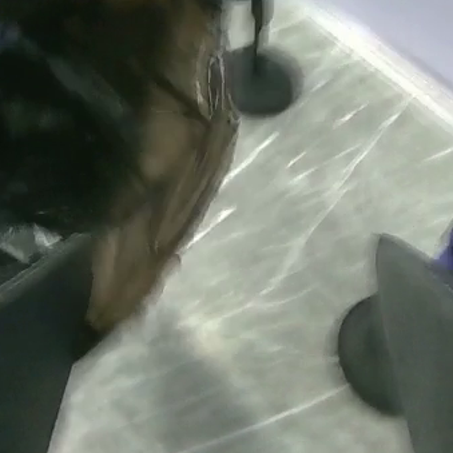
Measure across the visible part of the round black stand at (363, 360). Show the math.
Actual size ≈ 9.6 cm
Edges: (351, 308), (375, 411)
Size in the image = √((375 − 351)² + (411 − 308)²) = 106 px
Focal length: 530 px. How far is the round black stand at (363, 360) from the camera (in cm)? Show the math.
Depth = focal length × actual size ÷ size in the image = 530 × 9.6 ÷ 106 = 48.0 cm
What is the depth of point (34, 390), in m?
0.11
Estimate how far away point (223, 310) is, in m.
0.53
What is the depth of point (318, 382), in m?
0.50
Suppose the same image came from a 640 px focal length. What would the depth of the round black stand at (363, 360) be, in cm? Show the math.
Depth = focal length × actual size ÷ size in the image = 640 × 9.6 ÷ 106 = 58.0 cm
